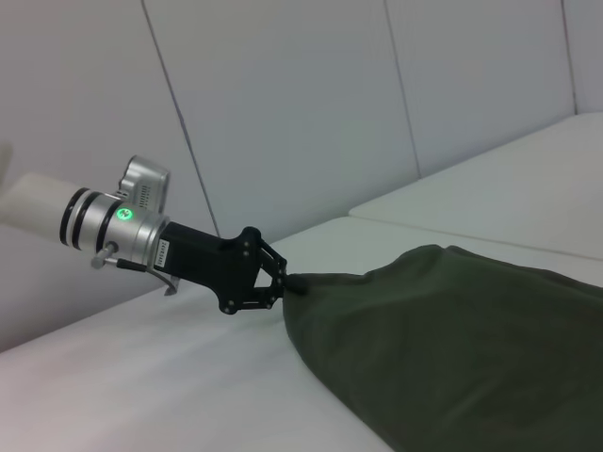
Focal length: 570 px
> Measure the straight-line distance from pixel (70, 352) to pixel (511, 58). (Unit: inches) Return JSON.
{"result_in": 36.4}
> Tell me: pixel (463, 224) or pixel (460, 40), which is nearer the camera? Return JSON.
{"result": "pixel (463, 224)"}
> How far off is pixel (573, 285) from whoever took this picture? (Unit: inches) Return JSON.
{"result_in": 20.0}
